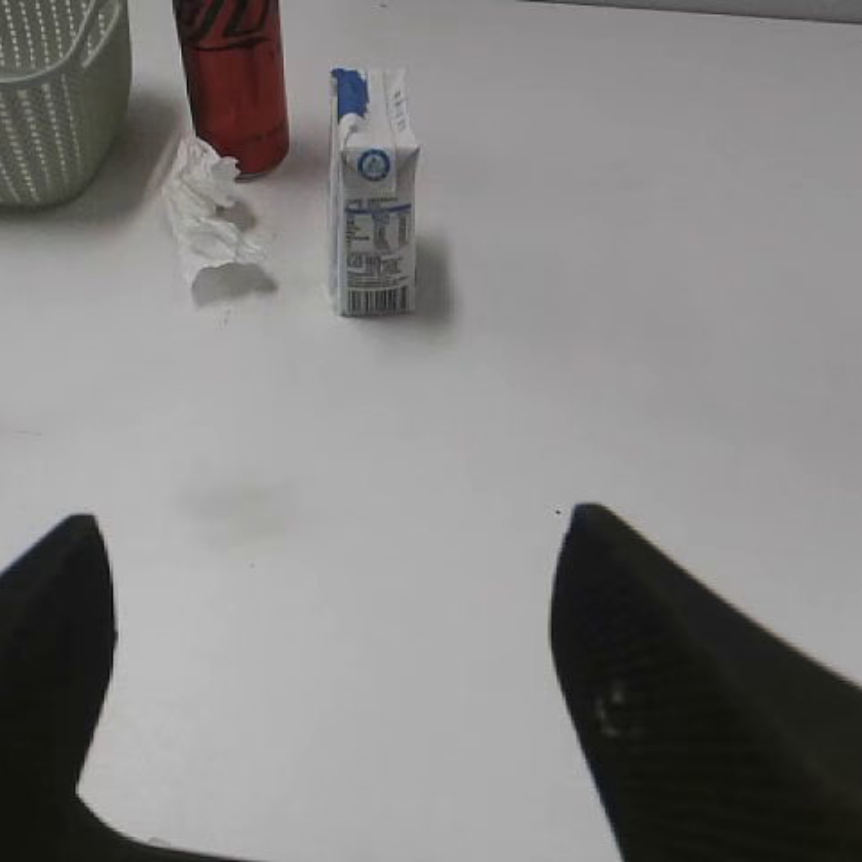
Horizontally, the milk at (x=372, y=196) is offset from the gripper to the right.
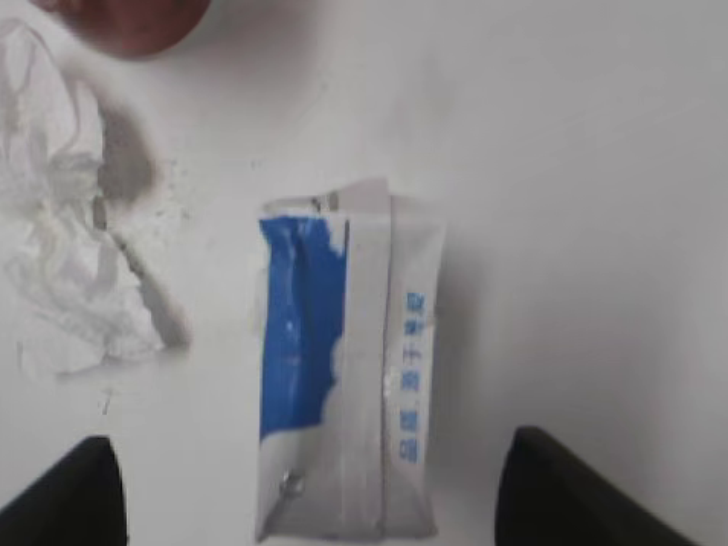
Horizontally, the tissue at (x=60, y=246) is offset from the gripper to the left.
